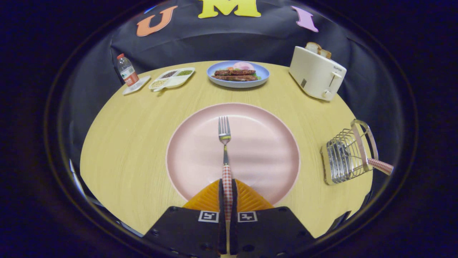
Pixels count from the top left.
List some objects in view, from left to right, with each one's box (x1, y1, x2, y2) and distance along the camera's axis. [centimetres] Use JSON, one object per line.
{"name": "white divided dish", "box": [148, 67, 195, 92], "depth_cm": 30.6}
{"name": "pink plate", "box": [166, 103, 300, 205], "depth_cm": 17.2}
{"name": "blue oval plate", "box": [207, 61, 270, 88], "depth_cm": 35.0}
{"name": "grilled meat", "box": [212, 75, 258, 82], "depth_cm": 28.1}

